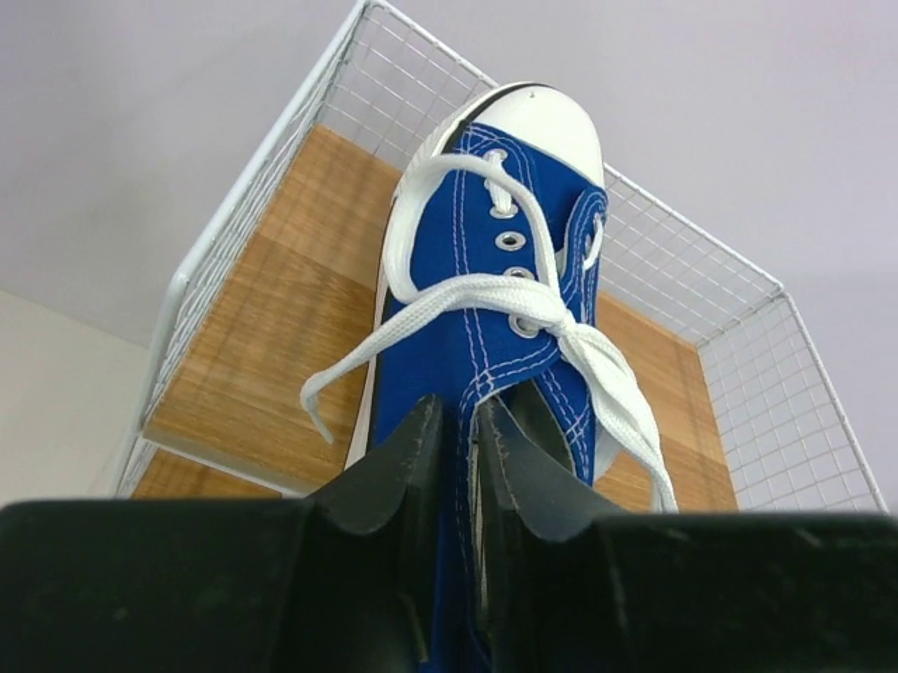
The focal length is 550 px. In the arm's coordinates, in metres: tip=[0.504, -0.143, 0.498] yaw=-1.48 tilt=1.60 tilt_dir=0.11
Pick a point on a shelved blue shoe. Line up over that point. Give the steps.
Shelved blue shoe: pixel (484, 281)
Where the gripper would land: (459, 407)
Offset right in the image ≈ -0.007 m (as if seen from straight overhead; perspective puts the point's pixel right of the landing spot)
Offset up in the image ≈ 0.026 m
Image right, in the arm's axes = (cos(yaw), sin(yaw)) = (cos(-1.48), sin(-1.48)) = (0.091, -0.996)
Image up, in the arm's axes = (-sin(yaw), cos(yaw)) = (0.996, 0.091)
Move = offset right × image right + offset up × image up = -0.007 × (0.091, -0.996) + 0.026 × (0.996, 0.091) = (0.025, 0.009) m
New position = tip + move = (0.504, -0.143) + (0.025, 0.009) = (0.529, -0.134) m
Distance to move = √(0.025² + 0.009²) = 0.027 m
Lined up to begin with (within 0.02 m)? 0.027 ≥ 0.02, so no
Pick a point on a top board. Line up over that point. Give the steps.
Top board: pixel (254, 338)
Where the gripper would land: (459, 407)
Offset right in the image ≈ -0.050 m
Offset up in the image ≈ 0.045 m
Image right, in the arm's axes = (cos(yaw), sin(yaw)) = (cos(-1.48), sin(-1.48)) = (0.091, -0.996)
Image up, in the arm's axes = (-sin(yaw), cos(yaw)) = (0.996, 0.091)
Move = offset right × image right + offset up × image up = -0.050 × (0.091, -0.996) + 0.045 × (0.996, 0.091) = (0.040, 0.054) m
New position = tip + move = (0.504, -0.143) + (0.040, 0.054) = (0.544, -0.089) m
Distance to move = √(0.040² + 0.054²) = 0.067 m
Lined up to begin with (within 0.02 m)? 0.067 ≥ 0.02, so no
